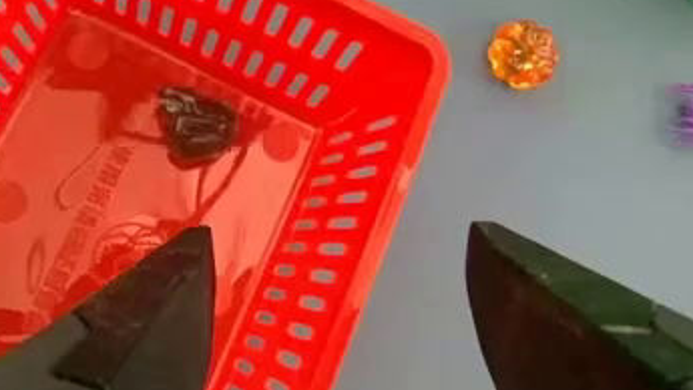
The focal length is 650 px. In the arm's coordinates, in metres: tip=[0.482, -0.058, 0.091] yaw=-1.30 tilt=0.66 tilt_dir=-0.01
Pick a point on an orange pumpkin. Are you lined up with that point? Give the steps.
Orange pumpkin: pixel (519, 53)
Going straight down, the gripper lands at: (255, 289)
Error right in the image ≈ 0.092 m
Error up in the image ≈ 0.080 m
Image right, in the arm's axes = (cos(yaw), sin(yaw)) = (cos(-1.30), sin(-1.30)) = (0.267, -0.964)
Image up, in the arm's axes = (-sin(yaw), cos(yaw)) = (0.964, 0.267)
Move = error right × image right + error up × image up = 0.092 × (0.267, -0.964) + 0.080 × (0.964, 0.267) = (0.102, -0.067) m
Goal = tip + move = (0.482, -0.058) + (0.102, -0.067) = (0.584, -0.125) m
Length of the move = √(0.102² + (-0.067)²) = 0.122 m
Lined up (within 0.02 m)? 0.122 ≥ 0.02, so no
